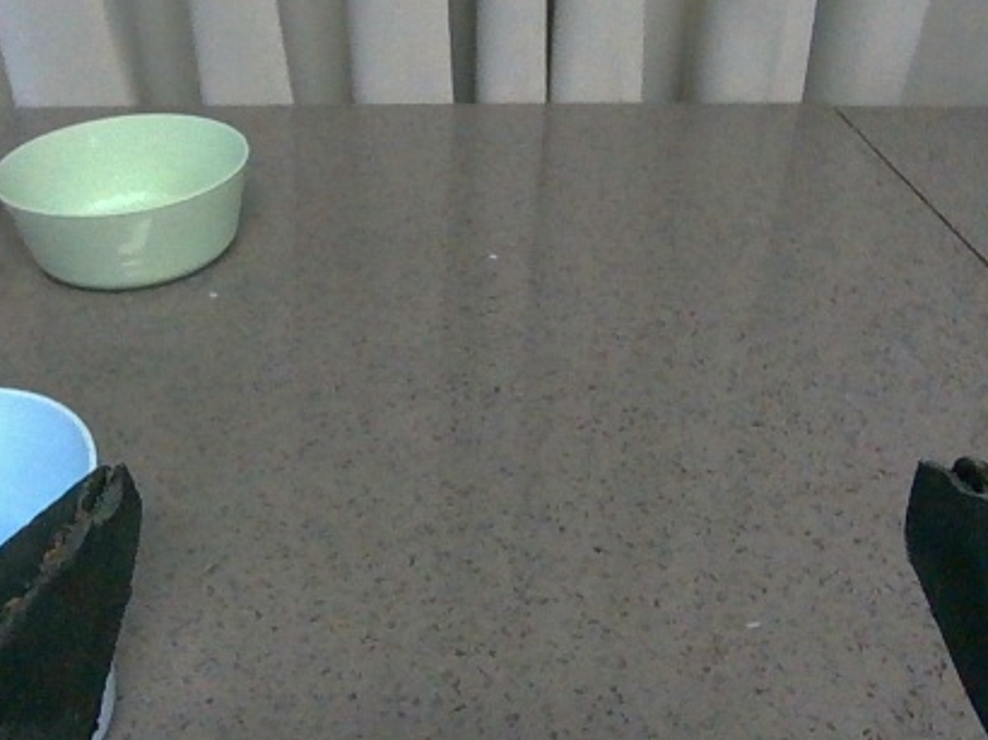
How far do the fingertips need to slide left or right to match up with the green bowl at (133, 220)?
A. 13 centimeters to the right B. 13 centimeters to the left
Answer: B
How far must you still advance to be level with the green bowl?
A. 29 centimeters B. 55 centimeters C. 15 centimeters
Answer: A
